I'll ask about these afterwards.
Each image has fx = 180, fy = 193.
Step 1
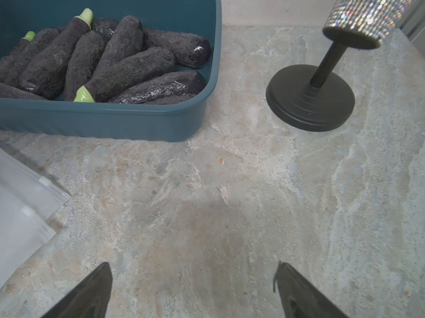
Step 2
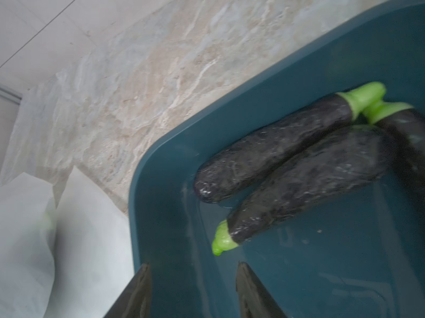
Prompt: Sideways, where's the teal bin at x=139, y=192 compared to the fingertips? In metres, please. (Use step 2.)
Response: left: 0.050m

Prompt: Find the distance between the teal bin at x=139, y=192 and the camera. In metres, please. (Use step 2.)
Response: around 0.163m

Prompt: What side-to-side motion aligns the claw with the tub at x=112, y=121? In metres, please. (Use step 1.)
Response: left: 0.085m

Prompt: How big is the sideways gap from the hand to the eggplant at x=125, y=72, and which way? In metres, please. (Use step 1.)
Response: left: 0.090m

